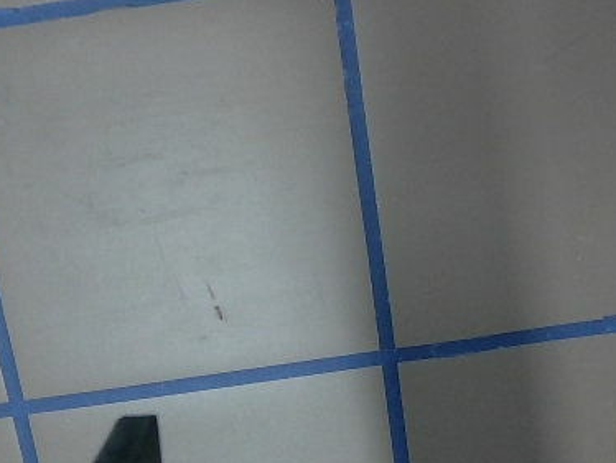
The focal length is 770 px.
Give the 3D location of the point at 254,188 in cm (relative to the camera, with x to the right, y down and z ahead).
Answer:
(-3.2, -2.6, 46.8)

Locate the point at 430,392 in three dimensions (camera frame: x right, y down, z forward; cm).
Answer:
(7.9, 10.3, 49.1)

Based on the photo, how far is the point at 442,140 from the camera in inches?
18.07

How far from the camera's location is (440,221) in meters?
0.469

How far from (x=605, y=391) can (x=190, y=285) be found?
0.894 ft

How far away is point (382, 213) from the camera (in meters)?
0.469

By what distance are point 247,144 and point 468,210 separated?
0.140m

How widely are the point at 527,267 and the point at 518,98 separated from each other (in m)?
0.104

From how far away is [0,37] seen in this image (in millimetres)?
454

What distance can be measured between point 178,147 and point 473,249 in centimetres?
19.0

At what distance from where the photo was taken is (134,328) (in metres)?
0.487

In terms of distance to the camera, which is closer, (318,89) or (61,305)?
(318,89)

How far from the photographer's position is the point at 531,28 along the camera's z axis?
0.445 m

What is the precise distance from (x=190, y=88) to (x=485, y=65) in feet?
0.571

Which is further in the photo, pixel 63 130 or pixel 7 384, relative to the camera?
pixel 7 384

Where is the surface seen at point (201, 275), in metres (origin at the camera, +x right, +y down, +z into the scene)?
(-0.066, 0.028, 0.479)

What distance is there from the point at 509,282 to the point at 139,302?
0.231m

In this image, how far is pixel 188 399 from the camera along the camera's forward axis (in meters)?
0.496

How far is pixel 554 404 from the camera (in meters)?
0.490

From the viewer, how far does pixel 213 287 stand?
1.576 feet

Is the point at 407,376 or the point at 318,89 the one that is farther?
the point at 407,376
